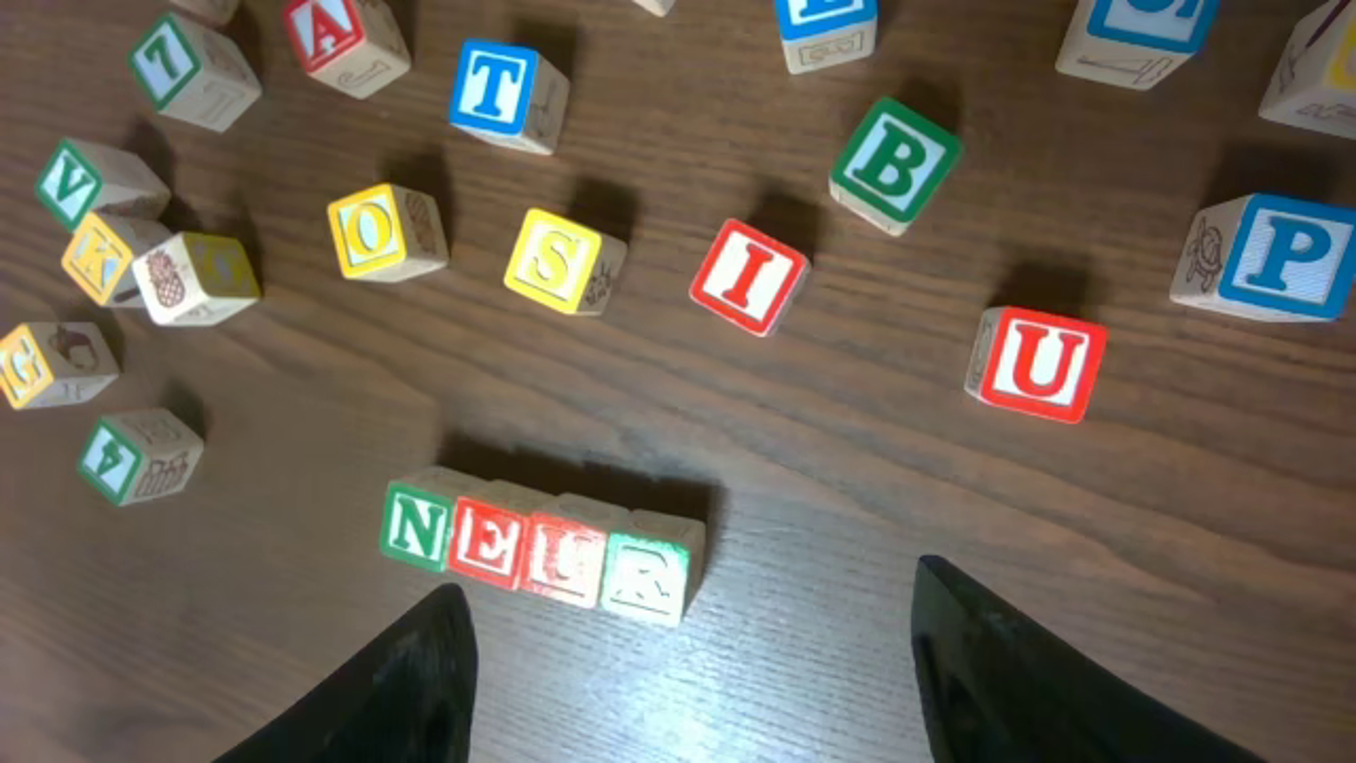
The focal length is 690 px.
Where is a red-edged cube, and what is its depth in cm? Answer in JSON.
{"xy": [751, 276], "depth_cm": 22.4}
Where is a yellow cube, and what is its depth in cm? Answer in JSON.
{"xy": [566, 261], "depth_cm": 24.0}
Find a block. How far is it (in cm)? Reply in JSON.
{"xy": [1268, 255], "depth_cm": 18.8}
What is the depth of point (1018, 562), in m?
0.239
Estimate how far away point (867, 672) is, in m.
0.254
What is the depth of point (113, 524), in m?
0.342
